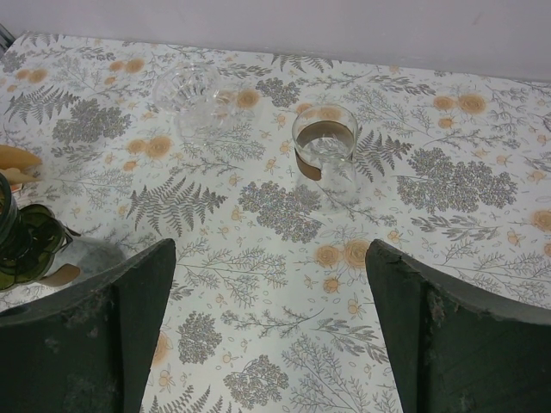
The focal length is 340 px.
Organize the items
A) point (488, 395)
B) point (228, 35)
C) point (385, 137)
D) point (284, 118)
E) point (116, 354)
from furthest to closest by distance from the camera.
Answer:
point (228, 35) > point (284, 118) > point (385, 137) > point (116, 354) > point (488, 395)

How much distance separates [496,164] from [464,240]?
5.04 inches

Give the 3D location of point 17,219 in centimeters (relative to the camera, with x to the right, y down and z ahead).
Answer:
(-23.9, 1.1, 31.1)

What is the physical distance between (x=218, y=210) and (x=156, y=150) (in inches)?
6.52

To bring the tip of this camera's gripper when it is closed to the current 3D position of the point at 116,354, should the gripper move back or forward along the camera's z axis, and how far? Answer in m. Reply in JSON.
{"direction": "back", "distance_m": 0.055}

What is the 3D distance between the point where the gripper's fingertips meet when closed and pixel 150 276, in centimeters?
5.2

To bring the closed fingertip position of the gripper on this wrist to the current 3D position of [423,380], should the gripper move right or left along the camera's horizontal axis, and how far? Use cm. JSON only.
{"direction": "right", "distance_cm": 4.5}

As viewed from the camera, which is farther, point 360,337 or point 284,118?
point 284,118

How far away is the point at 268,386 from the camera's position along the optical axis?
386mm

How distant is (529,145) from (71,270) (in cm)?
62.4

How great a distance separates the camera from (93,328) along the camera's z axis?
0.271 ft

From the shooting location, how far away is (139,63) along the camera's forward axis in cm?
66.4

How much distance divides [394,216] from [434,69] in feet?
0.922

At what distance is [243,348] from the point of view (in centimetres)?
40.8

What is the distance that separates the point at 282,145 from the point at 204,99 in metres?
0.179

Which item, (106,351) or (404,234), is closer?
(106,351)

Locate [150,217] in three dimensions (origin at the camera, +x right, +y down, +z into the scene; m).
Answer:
(-0.186, 0.014, 0.507)

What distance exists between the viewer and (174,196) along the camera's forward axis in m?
0.517

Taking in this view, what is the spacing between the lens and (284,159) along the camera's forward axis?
0.518 metres

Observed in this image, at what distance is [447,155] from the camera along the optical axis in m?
0.482

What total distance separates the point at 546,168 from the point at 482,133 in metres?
0.092

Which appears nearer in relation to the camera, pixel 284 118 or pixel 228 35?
pixel 284 118

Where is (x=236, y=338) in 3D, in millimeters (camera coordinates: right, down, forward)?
(-46, 161, 414)

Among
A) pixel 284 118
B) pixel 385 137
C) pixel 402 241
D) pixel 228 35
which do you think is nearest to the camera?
pixel 402 241

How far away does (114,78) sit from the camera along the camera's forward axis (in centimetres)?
65.5

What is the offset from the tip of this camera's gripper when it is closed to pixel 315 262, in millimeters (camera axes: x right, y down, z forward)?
(56, 55, 292)

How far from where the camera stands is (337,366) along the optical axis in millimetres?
385
